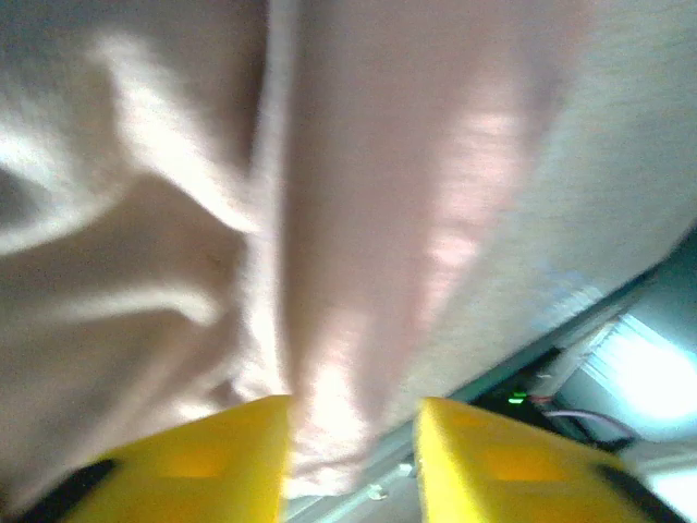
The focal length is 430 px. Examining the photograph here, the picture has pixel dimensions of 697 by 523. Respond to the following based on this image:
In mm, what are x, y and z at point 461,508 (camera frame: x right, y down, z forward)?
(17, 38, 65)

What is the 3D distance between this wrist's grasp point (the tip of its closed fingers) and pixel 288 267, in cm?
3.9

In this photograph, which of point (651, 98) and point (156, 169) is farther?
point (651, 98)

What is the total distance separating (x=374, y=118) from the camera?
9.2 centimetres

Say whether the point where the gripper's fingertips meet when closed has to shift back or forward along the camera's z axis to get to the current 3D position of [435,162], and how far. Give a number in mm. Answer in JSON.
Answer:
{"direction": "forward", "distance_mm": 22}

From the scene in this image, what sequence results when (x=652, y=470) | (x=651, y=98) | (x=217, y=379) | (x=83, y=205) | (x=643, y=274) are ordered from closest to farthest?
1. (x=83, y=205)
2. (x=217, y=379)
3. (x=651, y=98)
4. (x=652, y=470)
5. (x=643, y=274)

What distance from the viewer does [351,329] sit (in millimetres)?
143

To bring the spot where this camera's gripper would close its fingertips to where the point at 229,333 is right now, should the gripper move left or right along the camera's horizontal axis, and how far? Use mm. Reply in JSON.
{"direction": "left", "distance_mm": 32}

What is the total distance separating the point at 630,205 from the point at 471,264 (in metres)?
0.157

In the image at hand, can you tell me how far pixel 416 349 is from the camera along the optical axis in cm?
19.5

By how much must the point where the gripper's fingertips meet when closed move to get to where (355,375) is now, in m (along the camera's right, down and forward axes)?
(0.001, 0.009, 0.068)

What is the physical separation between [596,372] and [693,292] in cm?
17.4

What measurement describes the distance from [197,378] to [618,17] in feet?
0.514

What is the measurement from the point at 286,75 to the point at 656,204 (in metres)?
0.320

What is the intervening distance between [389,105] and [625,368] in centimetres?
64.9

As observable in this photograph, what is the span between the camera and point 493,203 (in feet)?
0.491

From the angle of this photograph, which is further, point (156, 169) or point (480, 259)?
point (480, 259)

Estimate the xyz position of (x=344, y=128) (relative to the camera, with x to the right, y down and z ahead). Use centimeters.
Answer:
(-0.1, -2.8, 8.9)

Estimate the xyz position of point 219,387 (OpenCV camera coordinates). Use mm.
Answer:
(-37, 36, 120)

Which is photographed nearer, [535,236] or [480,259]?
[480,259]

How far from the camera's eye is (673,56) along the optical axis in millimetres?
160

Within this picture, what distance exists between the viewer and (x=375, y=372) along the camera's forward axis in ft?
0.562

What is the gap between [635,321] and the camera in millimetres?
562

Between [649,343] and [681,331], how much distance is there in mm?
40

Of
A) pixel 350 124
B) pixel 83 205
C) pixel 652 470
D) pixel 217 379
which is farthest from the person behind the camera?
pixel 652 470

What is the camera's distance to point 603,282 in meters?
0.363

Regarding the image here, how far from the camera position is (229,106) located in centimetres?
7.1
